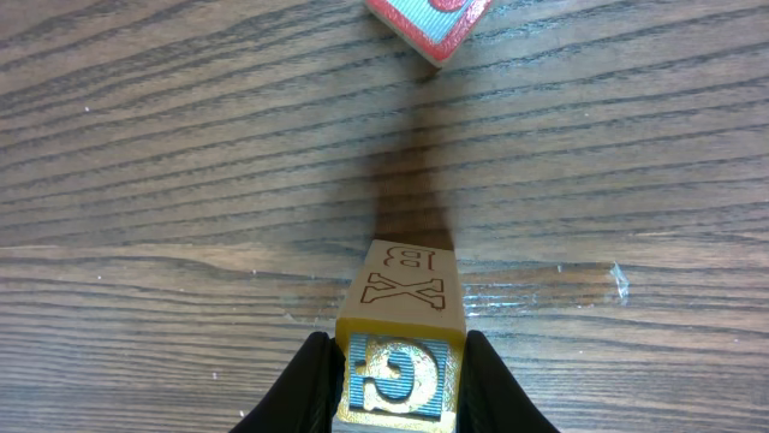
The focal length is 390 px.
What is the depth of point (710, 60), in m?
0.12
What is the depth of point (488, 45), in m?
0.12
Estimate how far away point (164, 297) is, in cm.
16.6
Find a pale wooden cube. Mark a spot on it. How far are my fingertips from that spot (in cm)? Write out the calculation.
Where the fingertips would meet: pixel (381, 355), depth ≈ 9.5 cm
Pale wooden cube: pixel (401, 313), depth ≈ 9.3 cm
Forward = object depth - fingertip depth = 9.3 - 9.5 = -0.2 cm
Right of the fingertips ≈ 0.5 cm
Down from the fingertips ≈ -1.1 cm
Distance = sqrt(forward^2 + right^2 + down^2) = sqrt((-0.2)^2 + 0.5^2 + (-1.1)^2) = 1.2 cm
